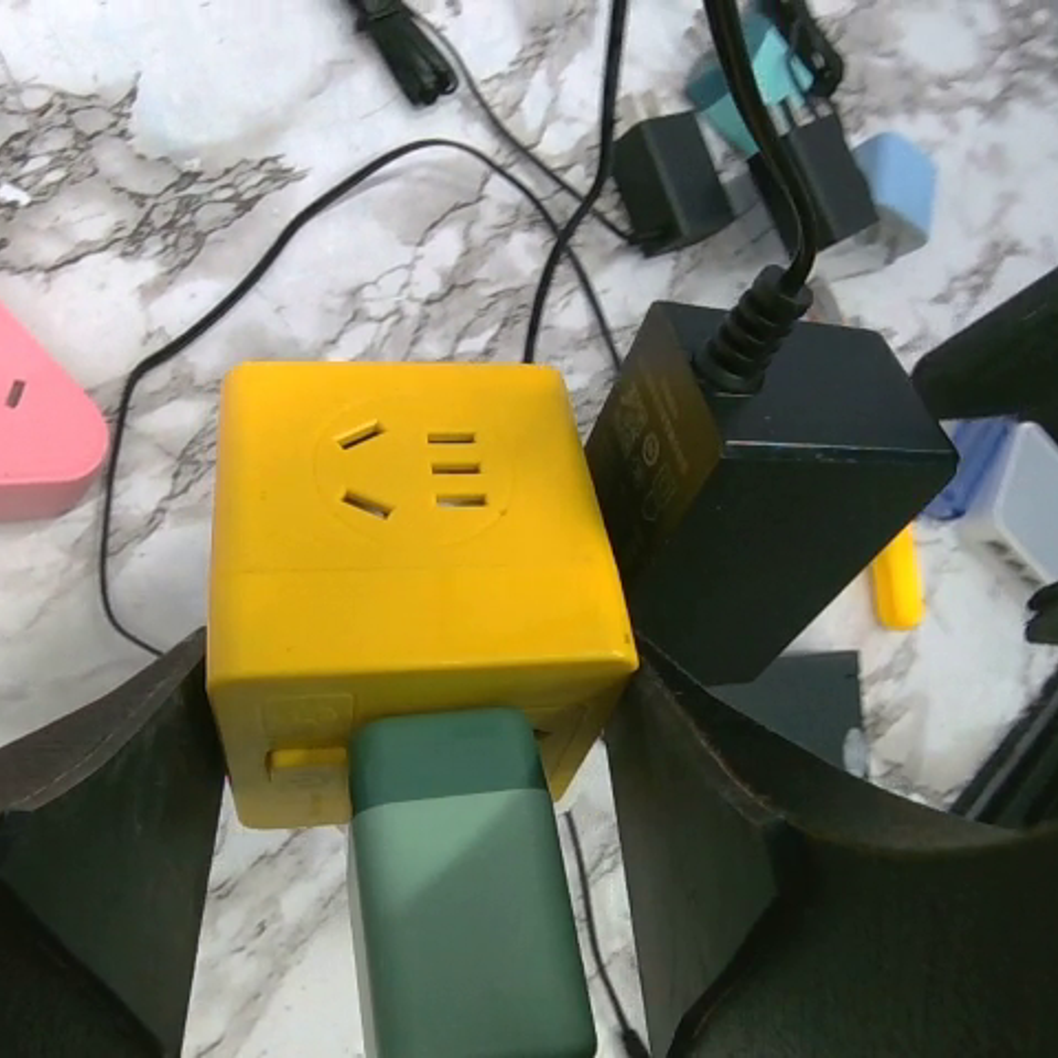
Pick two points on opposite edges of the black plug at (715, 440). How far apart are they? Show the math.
Physical size ~ 5.4 cm
Opposite edges: (629, 354), (853, 579)
Size in pixels = sqrt((853 - 629)**2 + (579 - 354)**2) = 317 px
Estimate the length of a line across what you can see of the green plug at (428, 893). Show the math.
Physical size ~ 2.7 cm
Opposite edges: (351, 901), (564, 879)
Size in pixels = sqrt((564 - 351)**2 + (901 - 879)**2) = 214 px
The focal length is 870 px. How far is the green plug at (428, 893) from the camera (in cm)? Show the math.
Depth = focal length * physical size / size in pixels = 870 * 2.7 / 214 = 11.0 cm
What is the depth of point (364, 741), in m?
0.117
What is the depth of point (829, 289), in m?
0.409
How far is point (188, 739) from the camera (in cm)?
11.7
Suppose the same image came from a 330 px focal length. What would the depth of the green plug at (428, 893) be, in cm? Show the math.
Depth = focal length * physical size / size in pixels = 330 * 2.7 / 214 = 4.2 cm
